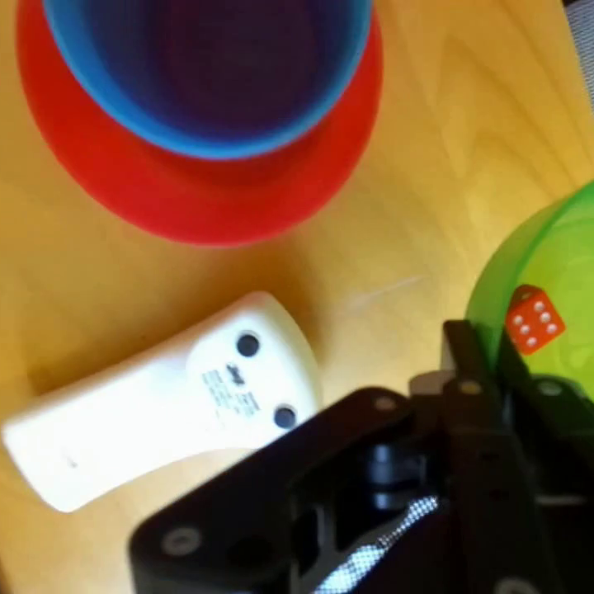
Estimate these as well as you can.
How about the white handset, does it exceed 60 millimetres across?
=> no
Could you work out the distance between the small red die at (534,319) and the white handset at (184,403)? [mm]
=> approx. 143 millimetres
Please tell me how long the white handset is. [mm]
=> approx. 133 millimetres
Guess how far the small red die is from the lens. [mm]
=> approx. 196 millimetres
